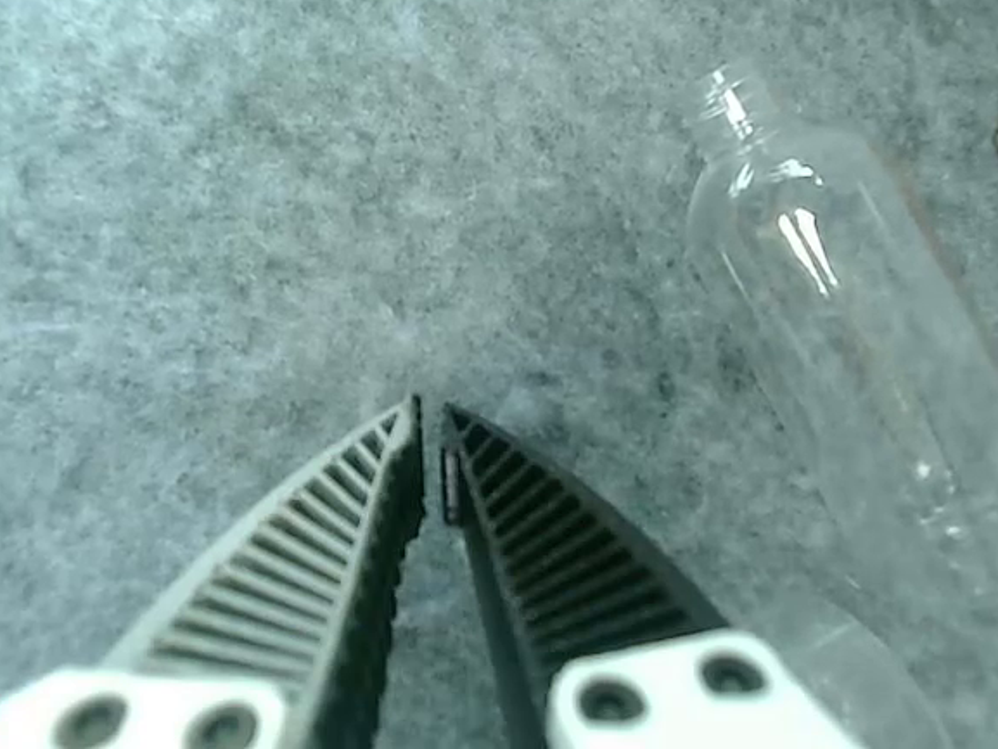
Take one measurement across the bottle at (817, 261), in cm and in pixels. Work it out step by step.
Physical size ≈ 12.5 cm
Edges: (718, 72), (994, 597)
Apparent size = √((994 − 718)² + (597 − 72)²) = 593 px
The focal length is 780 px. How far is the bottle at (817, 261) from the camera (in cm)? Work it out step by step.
Depth = focal length × physical size / apparent size = 780 × 12.5 / 593 = 16.4 cm
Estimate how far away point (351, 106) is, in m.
0.15
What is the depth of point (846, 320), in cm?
16.4
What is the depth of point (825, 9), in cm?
17.6
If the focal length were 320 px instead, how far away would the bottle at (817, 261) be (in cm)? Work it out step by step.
Depth = focal length × physical size / apparent size = 320 × 12.5 / 593 = 6.7 cm
